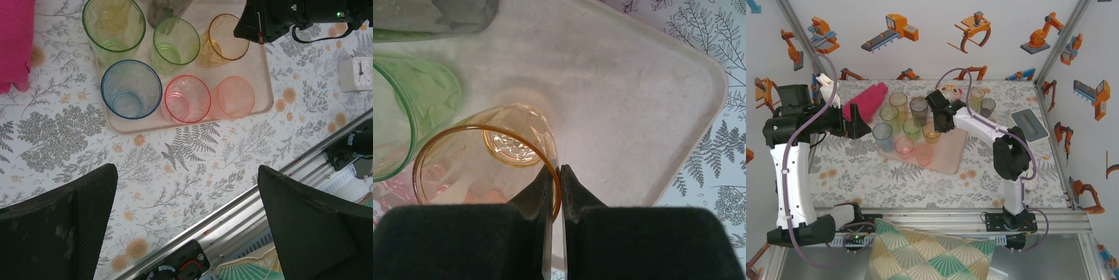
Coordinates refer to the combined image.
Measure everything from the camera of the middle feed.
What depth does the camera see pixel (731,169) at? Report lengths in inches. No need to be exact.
9 in

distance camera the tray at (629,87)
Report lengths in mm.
205 mm

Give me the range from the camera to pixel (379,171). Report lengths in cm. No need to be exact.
15 cm

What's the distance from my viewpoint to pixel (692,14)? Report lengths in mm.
185 mm

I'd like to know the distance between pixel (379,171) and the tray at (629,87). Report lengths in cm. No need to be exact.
20 cm

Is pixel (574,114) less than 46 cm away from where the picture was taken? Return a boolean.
true

